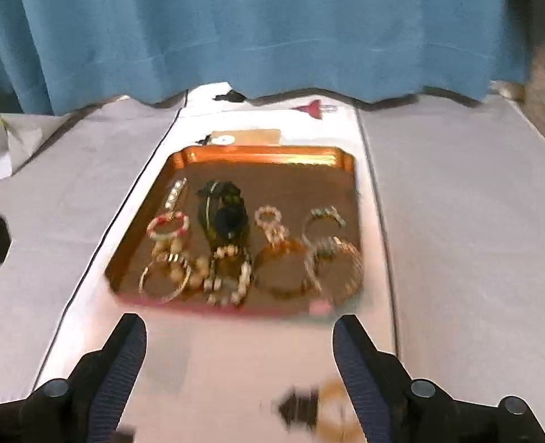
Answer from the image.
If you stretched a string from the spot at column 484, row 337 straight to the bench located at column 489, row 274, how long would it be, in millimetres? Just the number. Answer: 73
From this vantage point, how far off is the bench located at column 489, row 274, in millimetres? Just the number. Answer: 294
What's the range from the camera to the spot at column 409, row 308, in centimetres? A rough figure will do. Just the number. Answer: 28
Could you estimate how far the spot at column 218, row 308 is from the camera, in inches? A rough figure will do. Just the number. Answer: 11
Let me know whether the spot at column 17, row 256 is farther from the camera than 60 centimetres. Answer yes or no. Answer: No.
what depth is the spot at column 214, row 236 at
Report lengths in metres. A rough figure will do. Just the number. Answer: 0.35
